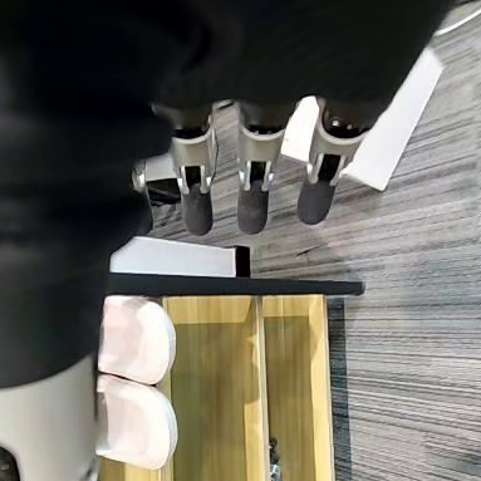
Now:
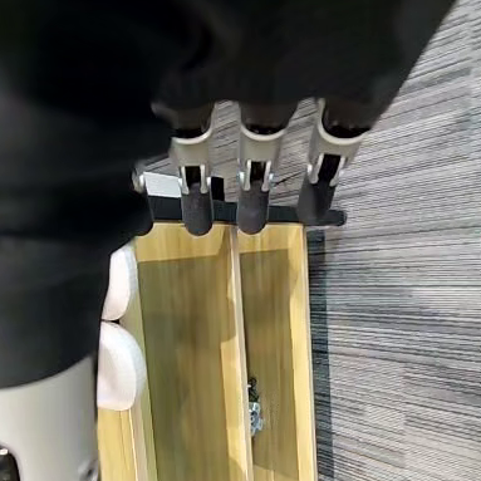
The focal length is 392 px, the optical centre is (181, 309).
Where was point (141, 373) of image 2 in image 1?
[173, 435]
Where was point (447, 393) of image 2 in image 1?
[469, 466]
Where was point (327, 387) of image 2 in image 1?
[347, 452]
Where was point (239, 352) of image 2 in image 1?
[261, 414]
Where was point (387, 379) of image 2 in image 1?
[408, 448]
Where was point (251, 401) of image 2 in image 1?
[272, 463]
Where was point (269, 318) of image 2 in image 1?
[290, 381]
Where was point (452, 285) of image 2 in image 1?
[469, 358]
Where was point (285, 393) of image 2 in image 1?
[306, 458]
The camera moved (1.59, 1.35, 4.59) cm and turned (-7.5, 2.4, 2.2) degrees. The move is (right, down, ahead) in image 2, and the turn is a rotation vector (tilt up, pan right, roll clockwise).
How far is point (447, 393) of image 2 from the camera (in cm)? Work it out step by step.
Same point in image 1: (469, 466)
Lens distortion: small
Without the rotation = (469, 466) rotated by (7.5, -2.4, -2.2) degrees = (438, 396)
Parallax in x = 438 - 447 = -9 px, too small to triangulate
Depth: about 61.3 cm
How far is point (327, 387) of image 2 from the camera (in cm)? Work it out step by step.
Same point in image 1: (347, 452)
Lens distortion: small
Without the rotation = (347, 452) rotated by (7.5, -2.4, -2.2) degrees = (326, 389)
Parallax in y = 389 - 387 = 2 px, too small to triangulate
Depth: about 76.0 cm
